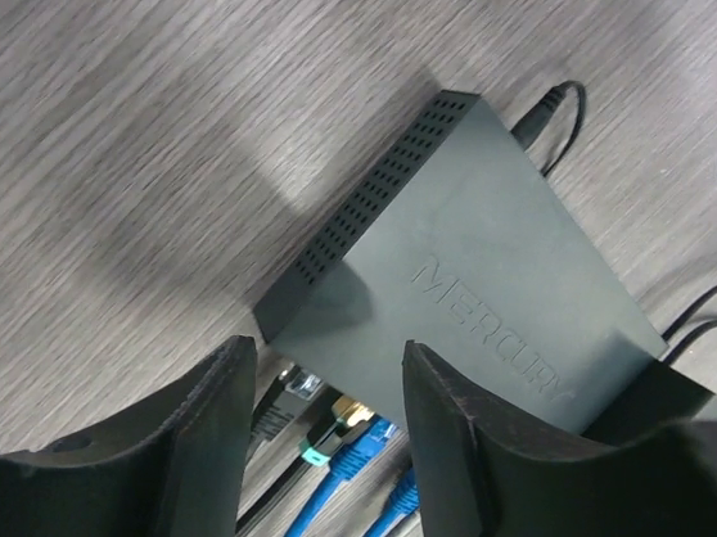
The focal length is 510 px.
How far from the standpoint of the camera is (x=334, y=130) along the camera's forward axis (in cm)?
16.2

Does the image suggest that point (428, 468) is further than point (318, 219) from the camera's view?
No

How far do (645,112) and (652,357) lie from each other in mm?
108

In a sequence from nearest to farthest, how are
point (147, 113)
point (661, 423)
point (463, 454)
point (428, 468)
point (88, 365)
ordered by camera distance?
point (463, 454)
point (428, 468)
point (147, 113)
point (88, 365)
point (661, 423)

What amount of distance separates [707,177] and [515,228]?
0.134m

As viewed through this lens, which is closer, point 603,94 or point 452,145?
point 452,145

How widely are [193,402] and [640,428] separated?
207 mm

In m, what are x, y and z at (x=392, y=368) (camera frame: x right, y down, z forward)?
(0.012, 0.035, 0.177)

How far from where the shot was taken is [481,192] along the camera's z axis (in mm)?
162

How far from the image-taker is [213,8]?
5.36 inches

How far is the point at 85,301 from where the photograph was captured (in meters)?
0.151

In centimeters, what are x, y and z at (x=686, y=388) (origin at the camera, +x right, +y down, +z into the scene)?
(14.0, 5.1, 21.6)

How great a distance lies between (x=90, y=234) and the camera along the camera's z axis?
14.5cm

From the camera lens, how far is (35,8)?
121mm

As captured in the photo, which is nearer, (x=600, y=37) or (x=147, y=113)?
(x=147, y=113)

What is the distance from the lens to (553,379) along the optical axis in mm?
212

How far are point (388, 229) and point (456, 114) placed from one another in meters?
0.039

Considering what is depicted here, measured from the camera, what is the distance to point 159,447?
68 millimetres

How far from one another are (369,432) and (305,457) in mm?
27

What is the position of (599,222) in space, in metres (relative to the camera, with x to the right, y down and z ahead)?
(0.106, -0.020, 0.226)

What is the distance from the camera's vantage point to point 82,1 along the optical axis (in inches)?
4.88

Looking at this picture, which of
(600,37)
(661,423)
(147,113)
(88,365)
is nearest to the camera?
(147,113)

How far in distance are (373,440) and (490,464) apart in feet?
0.447
